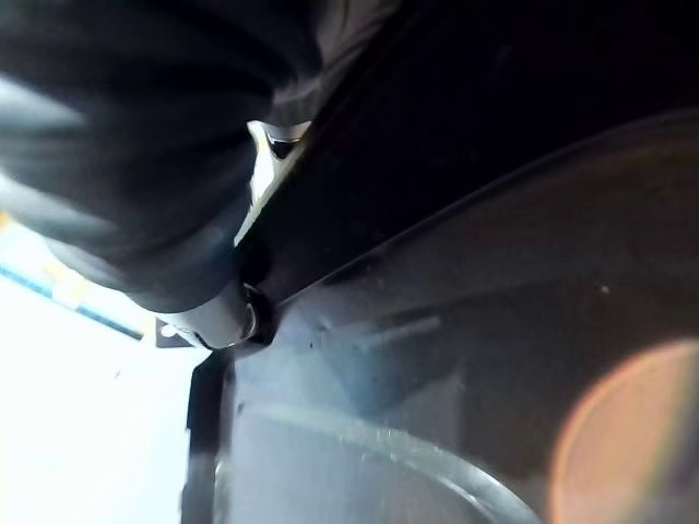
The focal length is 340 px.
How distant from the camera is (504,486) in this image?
81 millimetres

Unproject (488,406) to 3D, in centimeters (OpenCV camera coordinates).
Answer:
(4.0, 3.3, 8.8)

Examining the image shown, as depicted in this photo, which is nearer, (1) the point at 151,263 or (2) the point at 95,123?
(2) the point at 95,123

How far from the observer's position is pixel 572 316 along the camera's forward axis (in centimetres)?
6.6

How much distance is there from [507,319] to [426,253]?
2.8 centimetres

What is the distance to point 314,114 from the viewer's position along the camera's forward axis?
0.271 feet

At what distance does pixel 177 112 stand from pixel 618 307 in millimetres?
82

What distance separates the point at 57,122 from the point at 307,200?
0.058 metres

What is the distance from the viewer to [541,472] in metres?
0.070

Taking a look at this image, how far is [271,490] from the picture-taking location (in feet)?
0.545

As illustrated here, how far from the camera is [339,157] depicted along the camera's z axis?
0.279 ft

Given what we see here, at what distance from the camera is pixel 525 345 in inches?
2.85

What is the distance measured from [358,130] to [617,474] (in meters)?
0.087

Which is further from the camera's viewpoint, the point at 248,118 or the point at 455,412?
the point at 455,412

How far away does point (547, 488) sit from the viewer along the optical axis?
71 mm

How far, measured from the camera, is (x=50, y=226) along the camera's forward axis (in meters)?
0.064

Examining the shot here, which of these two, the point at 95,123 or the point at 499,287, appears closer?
the point at 95,123

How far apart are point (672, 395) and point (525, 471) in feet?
0.109

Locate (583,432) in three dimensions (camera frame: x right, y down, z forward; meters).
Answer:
(0.047, 0.029, 0.064)

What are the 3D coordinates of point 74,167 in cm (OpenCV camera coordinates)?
(-4.1, -1.8, 5.5)

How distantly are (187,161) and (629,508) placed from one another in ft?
0.342
